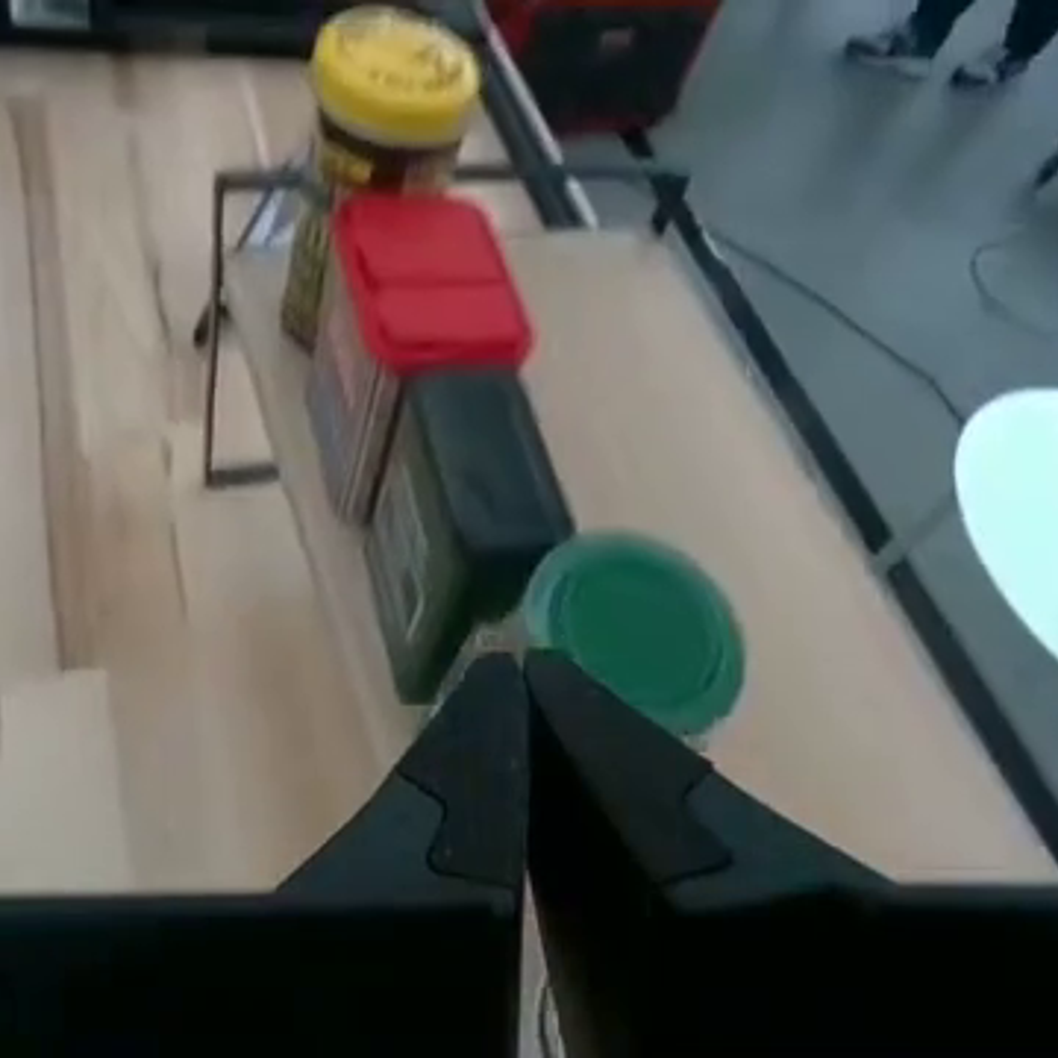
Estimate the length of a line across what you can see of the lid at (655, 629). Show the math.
True size ≈ 4.3 cm
Edge pixels: (547, 561), (741, 683)
Apparent size = sqrt((741 - 547)^2 + (683 - 561)^2) = 229 px
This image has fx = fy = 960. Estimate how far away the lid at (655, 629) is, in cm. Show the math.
Distance from the camera = focal length * true size / apparent size = 960 * 4.3 / 229 = 18.0 cm
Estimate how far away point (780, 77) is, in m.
2.633
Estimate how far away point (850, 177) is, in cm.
241.7
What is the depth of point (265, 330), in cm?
35.2
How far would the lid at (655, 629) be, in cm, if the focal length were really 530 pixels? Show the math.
Distance from the camera = focal length * true size / apparent size = 530 * 4.3 / 229 = 10.0 cm
